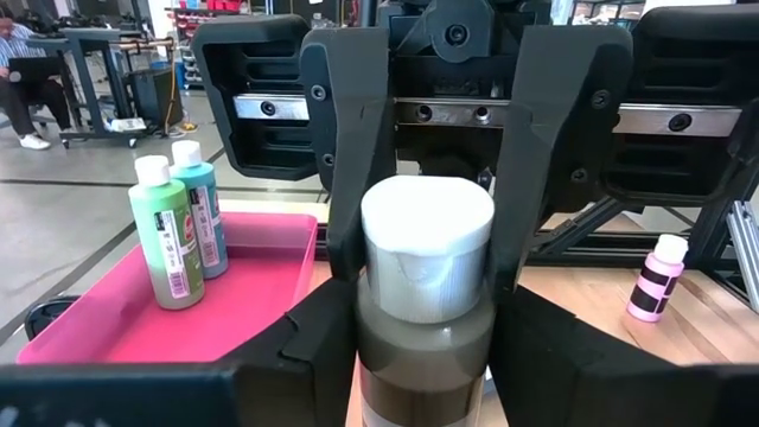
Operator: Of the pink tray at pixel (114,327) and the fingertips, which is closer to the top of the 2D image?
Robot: The fingertips are closer to the top edge than the pink tray at pixel (114,327).
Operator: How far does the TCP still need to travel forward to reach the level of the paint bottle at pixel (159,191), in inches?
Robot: Close to 10.0 in.
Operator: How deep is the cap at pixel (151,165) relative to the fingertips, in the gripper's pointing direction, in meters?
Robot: Looks like 0.256 m.
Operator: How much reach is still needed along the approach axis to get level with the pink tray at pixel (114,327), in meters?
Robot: 0.209 m in the pointing direction.
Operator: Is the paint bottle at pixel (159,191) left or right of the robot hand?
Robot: Easy: left.
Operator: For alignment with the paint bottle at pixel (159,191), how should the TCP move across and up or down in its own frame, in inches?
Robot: Move the gripper 8.8 in to the left and 1.8 in down.
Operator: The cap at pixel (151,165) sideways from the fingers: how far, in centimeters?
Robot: I'd say 22.9 cm to the left.
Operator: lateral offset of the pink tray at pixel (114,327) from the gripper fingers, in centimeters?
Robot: I'd say 26.8 cm to the left.
